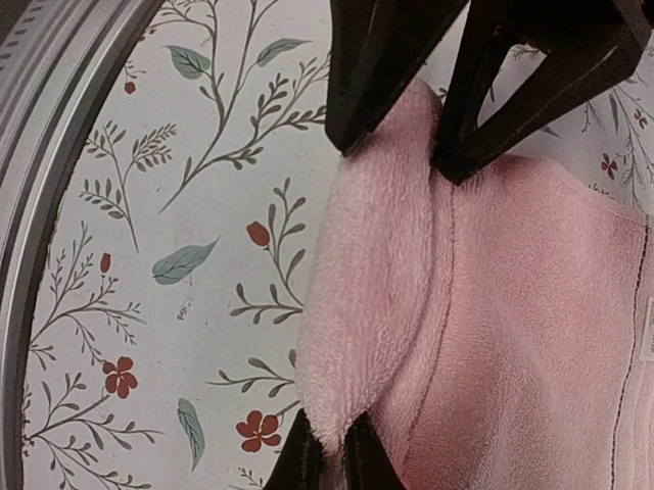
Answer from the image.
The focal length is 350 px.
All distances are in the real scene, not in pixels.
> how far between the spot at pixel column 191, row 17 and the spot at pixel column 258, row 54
About 5.2cm, straight-line.
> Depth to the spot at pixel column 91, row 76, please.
14.5cm, roughly.
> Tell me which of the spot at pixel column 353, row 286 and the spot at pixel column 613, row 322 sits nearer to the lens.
The spot at pixel column 353, row 286, it seems.
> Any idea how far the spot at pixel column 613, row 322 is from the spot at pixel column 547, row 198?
It's about 7.0cm.
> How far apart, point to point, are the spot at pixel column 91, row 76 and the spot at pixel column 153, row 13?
Roughly 5.0cm in a straight line.
